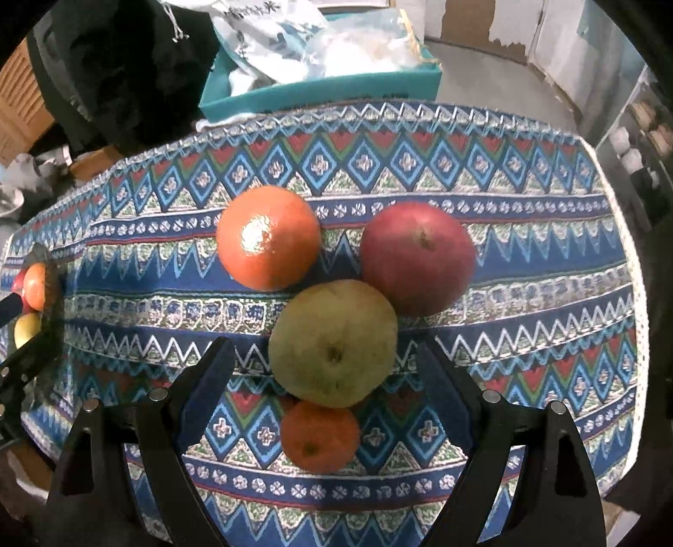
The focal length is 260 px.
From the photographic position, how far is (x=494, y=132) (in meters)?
0.194

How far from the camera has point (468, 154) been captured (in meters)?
0.197

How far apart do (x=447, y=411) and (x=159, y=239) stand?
0.244 m

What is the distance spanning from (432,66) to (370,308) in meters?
0.360

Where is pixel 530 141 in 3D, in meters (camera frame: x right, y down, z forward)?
(0.196, -0.131, 0.186)

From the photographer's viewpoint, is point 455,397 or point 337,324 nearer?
point 455,397

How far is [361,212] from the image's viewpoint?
197mm

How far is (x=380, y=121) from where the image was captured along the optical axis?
0.201 meters

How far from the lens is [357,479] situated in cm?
13.4

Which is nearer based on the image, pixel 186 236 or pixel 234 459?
pixel 234 459

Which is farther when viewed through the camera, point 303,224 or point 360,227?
point 360,227

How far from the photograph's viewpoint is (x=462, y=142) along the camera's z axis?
198mm

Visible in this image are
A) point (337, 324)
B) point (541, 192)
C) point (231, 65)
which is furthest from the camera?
point (231, 65)

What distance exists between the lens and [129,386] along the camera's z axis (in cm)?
15.0

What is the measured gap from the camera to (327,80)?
27.3 centimetres

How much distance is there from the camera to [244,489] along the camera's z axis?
131 mm

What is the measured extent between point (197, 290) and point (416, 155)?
8.31 inches

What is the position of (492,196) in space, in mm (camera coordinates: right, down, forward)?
(135, -66, 192)

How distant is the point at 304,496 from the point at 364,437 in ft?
0.198

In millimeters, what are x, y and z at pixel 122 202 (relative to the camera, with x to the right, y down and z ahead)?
(-221, -74, 199)

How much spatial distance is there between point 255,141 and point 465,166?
0.612ft

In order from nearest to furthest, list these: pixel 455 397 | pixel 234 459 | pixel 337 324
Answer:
1. pixel 455 397
2. pixel 337 324
3. pixel 234 459

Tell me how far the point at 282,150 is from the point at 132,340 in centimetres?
20.6
